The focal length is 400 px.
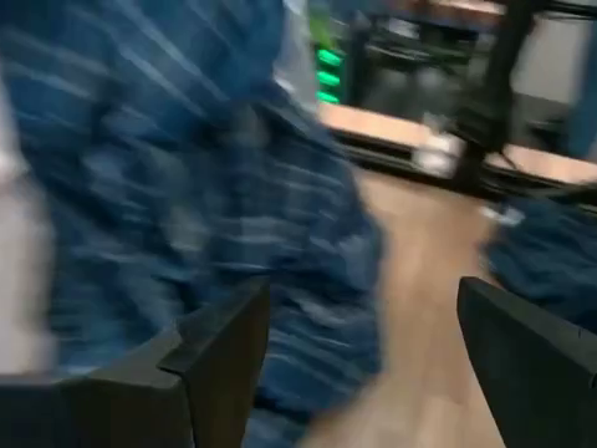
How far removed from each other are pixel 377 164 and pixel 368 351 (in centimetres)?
36.8

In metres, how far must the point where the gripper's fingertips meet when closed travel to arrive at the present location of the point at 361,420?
0.339

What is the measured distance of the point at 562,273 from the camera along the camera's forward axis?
1.553 feet

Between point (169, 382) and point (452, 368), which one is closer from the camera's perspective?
point (169, 382)

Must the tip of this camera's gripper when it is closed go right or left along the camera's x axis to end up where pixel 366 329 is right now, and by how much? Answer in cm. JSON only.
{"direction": "right", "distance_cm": 4.7}

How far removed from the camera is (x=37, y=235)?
37.2cm

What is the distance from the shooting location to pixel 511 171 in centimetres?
64.0

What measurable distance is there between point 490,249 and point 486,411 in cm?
22.3

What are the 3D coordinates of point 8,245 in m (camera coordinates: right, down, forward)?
(-0.237, 0.018, 0.349)

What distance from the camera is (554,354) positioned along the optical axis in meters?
0.064

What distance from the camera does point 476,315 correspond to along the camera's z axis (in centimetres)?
9.1

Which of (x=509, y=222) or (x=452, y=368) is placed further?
(x=509, y=222)

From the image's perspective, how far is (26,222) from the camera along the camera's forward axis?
14.08 inches

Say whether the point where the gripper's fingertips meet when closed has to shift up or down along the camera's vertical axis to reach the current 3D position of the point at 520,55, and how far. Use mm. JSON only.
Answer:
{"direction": "up", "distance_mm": 234}

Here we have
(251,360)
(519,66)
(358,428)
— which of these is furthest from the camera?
(519,66)

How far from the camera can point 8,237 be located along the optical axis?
34.6 cm

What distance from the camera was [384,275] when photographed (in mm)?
521

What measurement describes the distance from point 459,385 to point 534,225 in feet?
0.811

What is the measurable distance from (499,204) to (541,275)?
0.170m

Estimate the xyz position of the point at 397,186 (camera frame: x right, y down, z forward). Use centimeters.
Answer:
(16.3, -6.2, 65.1)

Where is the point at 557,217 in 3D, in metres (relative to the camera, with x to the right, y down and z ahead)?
(0.363, -0.010, 0.531)

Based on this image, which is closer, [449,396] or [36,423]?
[36,423]

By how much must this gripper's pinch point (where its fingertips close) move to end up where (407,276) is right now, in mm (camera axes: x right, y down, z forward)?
(124, 50, 412)

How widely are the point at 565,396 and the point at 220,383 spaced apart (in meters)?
0.058

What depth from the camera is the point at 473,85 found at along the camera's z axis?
0.535 metres

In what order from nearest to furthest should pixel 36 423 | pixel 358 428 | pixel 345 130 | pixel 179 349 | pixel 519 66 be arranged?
pixel 36 423 < pixel 179 349 < pixel 358 428 < pixel 519 66 < pixel 345 130

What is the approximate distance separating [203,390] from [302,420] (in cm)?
36.1
